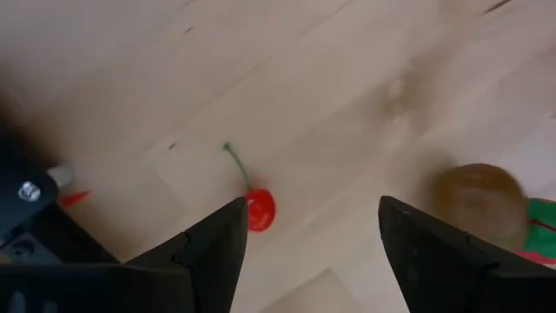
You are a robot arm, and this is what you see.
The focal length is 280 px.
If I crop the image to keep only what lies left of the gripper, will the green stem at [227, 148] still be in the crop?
yes
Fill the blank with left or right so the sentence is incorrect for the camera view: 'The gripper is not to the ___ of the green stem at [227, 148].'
right
